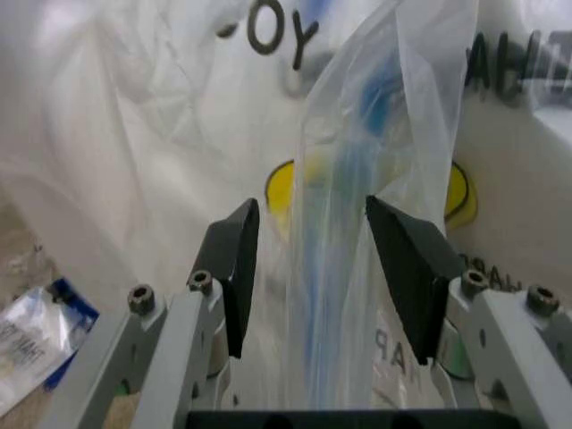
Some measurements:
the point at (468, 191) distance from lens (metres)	0.256
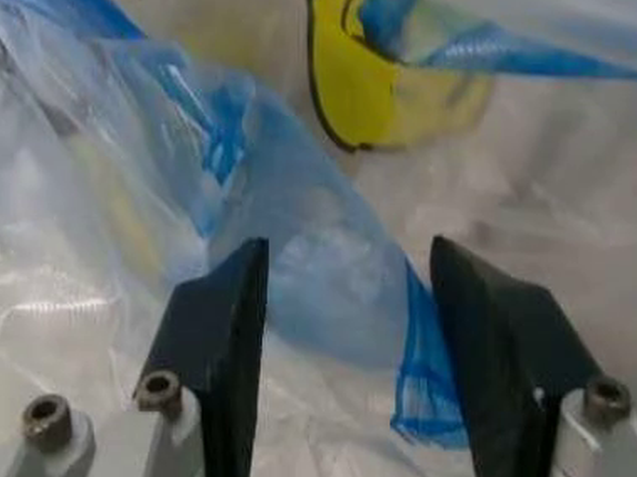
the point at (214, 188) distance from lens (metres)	0.156
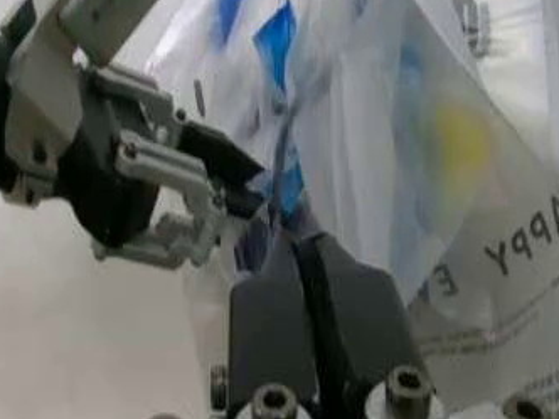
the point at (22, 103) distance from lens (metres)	0.203
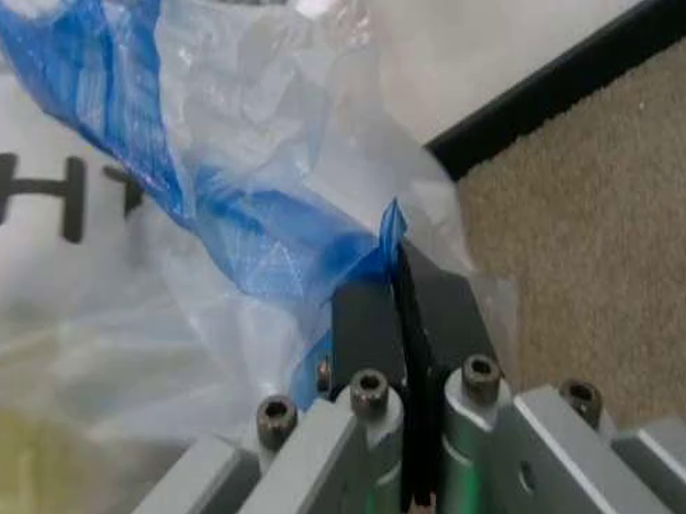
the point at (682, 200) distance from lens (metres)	0.384
